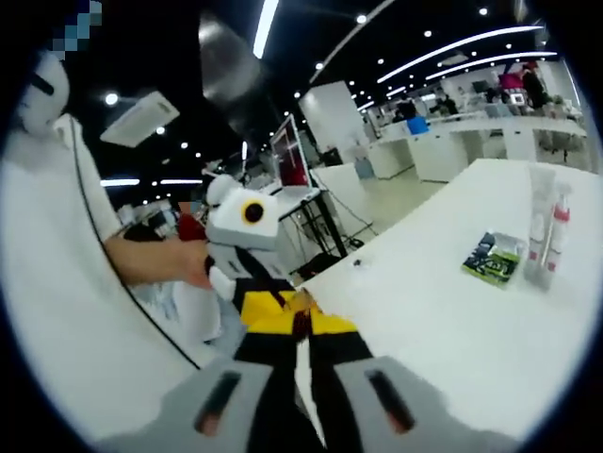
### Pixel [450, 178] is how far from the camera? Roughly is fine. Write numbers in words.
Two hundred four centimetres

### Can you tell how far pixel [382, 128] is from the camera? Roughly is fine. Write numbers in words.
Three hundred centimetres

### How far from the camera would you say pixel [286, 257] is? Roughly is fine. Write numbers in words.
One hundred ninety-six centimetres

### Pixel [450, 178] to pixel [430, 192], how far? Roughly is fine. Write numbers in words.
Thirty-eight centimetres

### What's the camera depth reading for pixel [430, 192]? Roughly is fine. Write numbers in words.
Two hundred nineteen centimetres

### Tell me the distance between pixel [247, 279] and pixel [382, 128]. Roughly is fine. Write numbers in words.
Three hundred sixty-four centimetres

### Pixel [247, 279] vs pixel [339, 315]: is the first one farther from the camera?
No

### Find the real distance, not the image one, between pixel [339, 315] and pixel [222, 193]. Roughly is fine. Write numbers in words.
Thirty-one centimetres

